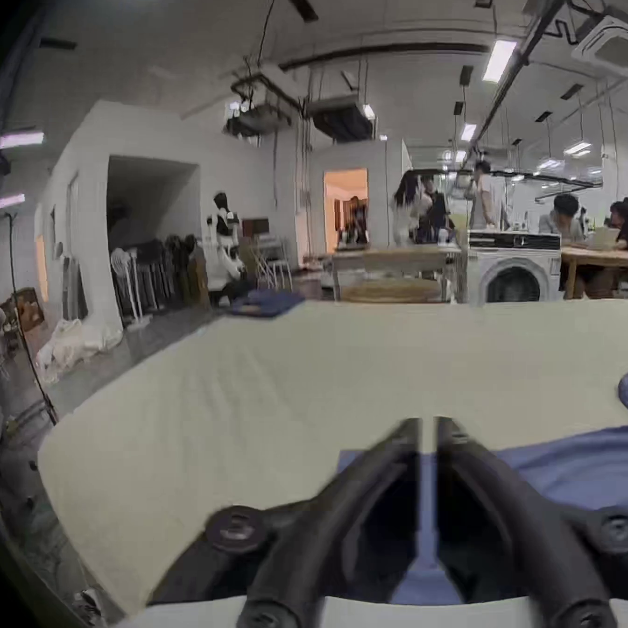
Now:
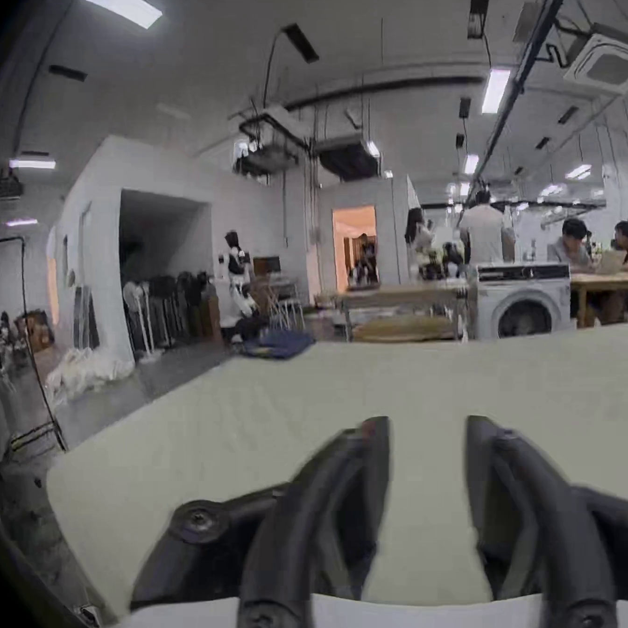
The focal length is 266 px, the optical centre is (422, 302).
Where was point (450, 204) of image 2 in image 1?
[445, 170]
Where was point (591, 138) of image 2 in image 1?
[593, 117]
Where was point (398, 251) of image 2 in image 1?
[389, 215]
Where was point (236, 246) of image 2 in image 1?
[225, 207]
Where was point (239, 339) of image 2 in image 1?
[226, 302]
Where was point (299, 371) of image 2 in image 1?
[286, 331]
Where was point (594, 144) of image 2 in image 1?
[595, 123]
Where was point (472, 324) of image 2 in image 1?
[461, 288]
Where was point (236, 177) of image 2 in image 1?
[226, 138]
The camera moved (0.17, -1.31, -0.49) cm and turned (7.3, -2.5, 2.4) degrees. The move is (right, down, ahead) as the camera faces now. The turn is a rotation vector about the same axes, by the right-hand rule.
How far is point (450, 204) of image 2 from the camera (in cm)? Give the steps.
Match in image 1: (445, 170)
Lens distortion: too large to triangulate
Depth by eye ≈ 815.3 cm
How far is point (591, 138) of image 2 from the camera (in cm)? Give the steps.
Match in image 1: (593, 117)
Lens distortion: too large to triangulate
Depth by eye ≈ 547.6 cm
